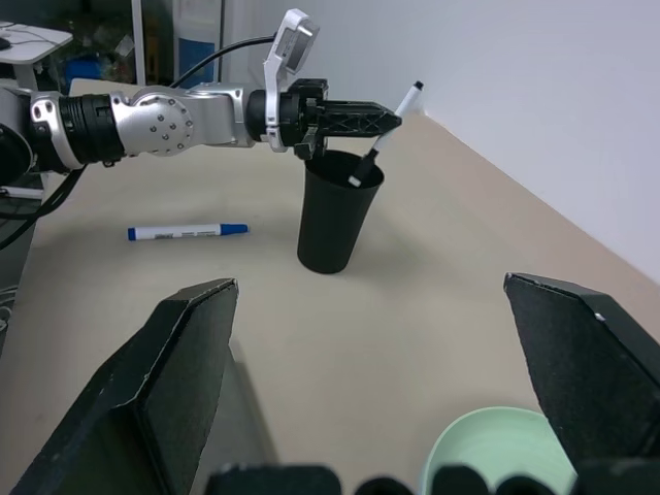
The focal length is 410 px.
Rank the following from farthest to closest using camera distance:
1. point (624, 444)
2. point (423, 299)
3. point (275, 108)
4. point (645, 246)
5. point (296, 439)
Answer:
1. point (645, 246)
2. point (423, 299)
3. point (275, 108)
4. point (296, 439)
5. point (624, 444)

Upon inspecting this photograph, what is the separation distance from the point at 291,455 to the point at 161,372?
0.24m

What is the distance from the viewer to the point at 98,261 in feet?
1.25

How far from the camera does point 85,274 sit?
36.6 cm

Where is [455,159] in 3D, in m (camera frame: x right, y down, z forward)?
(0.260, -0.177, 0.801)

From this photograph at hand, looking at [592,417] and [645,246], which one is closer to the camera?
[592,417]

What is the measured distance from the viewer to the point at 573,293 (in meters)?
0.08

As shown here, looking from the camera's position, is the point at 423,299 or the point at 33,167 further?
the point at 423,299

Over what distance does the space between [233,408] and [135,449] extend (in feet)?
0.75

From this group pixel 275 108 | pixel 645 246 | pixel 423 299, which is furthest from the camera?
pixel 645 246

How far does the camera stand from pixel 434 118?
96.3 cm

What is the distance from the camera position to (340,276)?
1.441 feet

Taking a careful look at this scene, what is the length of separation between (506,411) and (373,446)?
11.2 centimetres

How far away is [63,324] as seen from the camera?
32.6 cm

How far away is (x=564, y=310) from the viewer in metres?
0.08

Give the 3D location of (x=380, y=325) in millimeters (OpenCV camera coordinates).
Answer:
(54, 75, 393)

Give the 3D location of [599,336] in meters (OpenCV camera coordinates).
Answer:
(0.048, 0.015, 0.069)

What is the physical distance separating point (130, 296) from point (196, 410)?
1.045 ft

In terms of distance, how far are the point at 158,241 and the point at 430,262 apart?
1.029 ft

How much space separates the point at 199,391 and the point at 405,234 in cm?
47.7

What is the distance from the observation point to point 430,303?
1.422ft

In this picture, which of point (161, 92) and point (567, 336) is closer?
point (567, 336)

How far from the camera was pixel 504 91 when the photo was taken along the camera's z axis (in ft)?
2.56
